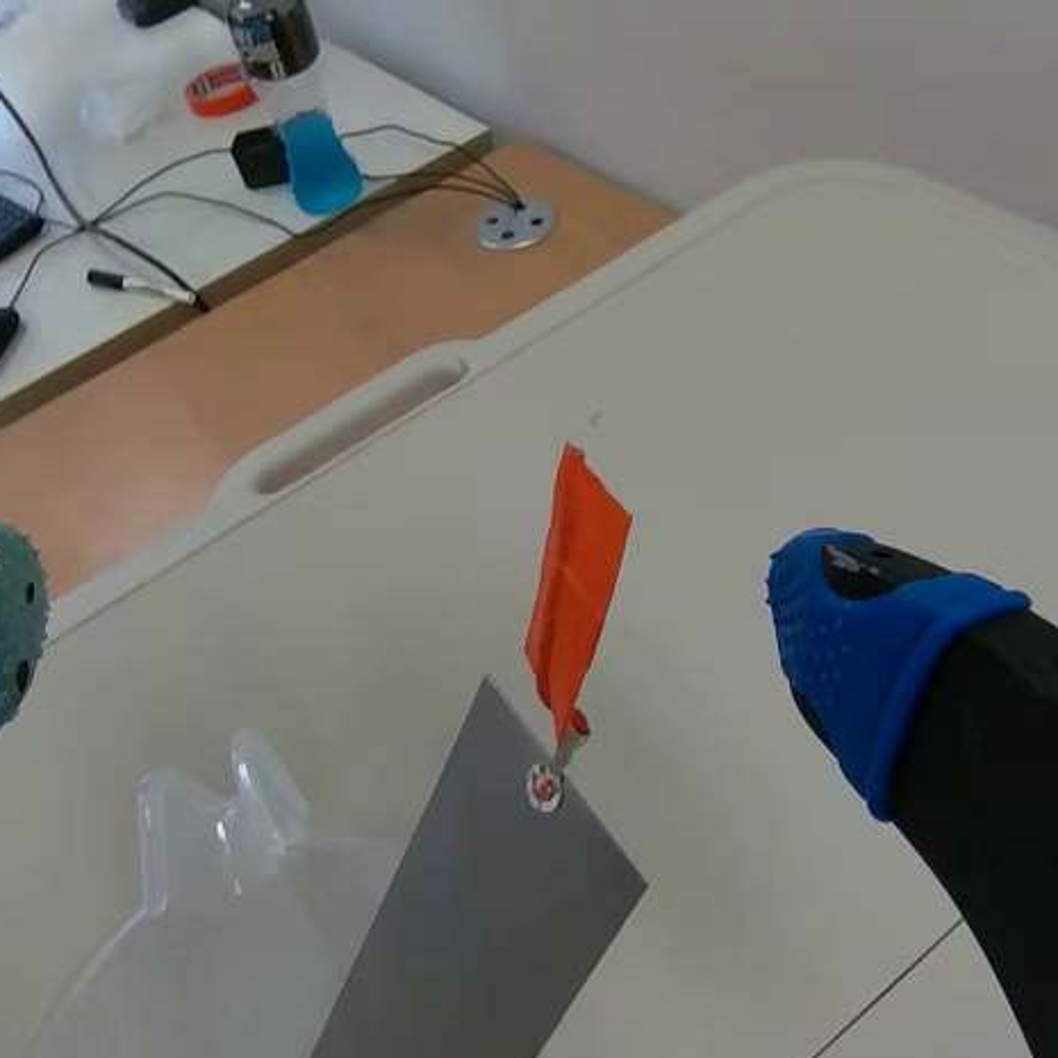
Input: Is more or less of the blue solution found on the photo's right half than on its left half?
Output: less
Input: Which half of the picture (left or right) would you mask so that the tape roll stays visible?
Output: right
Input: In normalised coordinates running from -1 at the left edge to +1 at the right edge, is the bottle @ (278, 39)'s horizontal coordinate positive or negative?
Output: negative
